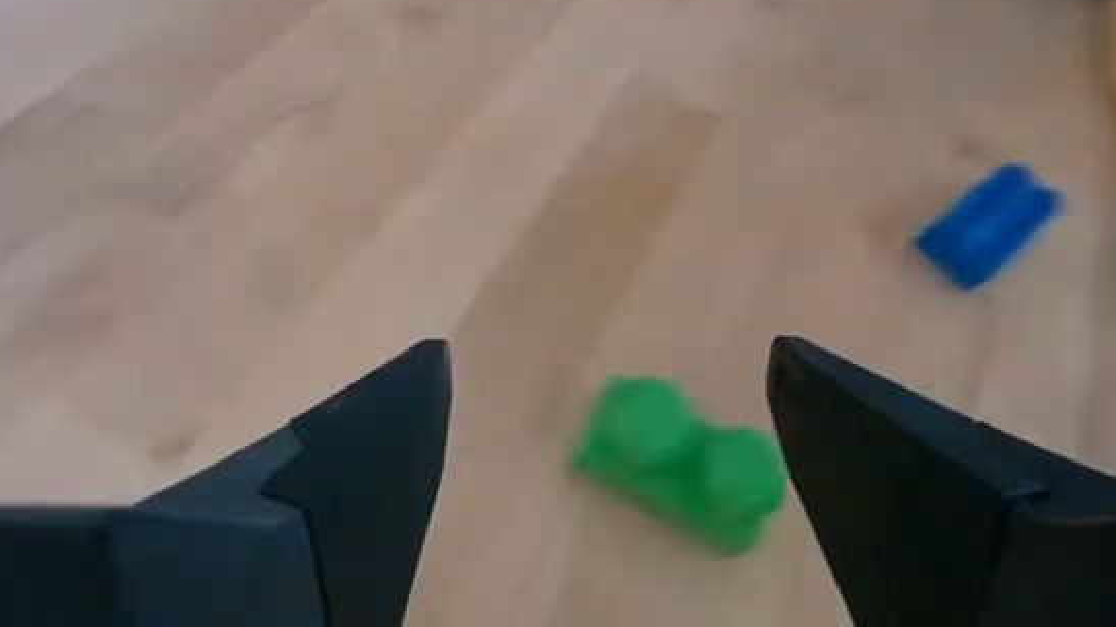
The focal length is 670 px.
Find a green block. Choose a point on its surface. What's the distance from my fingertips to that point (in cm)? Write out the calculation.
Where the fingertips would meet: at (607, 380), depth ≈ 11.0 cm
Green block: at (681, 459), depth ≈ 20.5 cm
Forward = object depth - fingertip depth = 20.5 - 11.0 = 9.5 cm
Right of the fingertips ≈ 3.2 cm
Down from the fingertips ≈ 4.1 cm
Straight-line distance = √(forward² + right² + down²) = √(9.5² + 3.2² + 4.1²) = 10.8 cm
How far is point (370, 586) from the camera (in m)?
0.074
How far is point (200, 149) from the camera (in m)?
0.258
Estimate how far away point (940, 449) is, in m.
0.068
